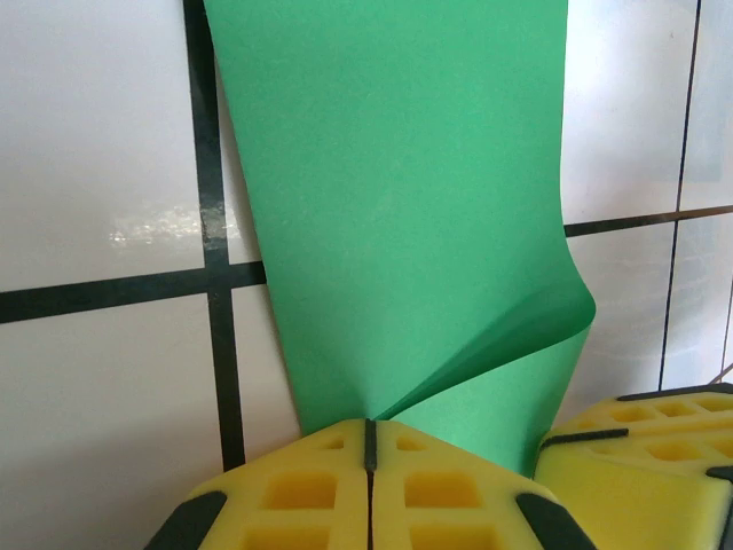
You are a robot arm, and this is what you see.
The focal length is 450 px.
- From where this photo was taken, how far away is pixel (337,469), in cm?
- ~7.1 cm.
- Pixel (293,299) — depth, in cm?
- ~8.1 cm.
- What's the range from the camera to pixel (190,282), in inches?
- ~2.8 in.
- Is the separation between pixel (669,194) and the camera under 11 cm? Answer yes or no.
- No.
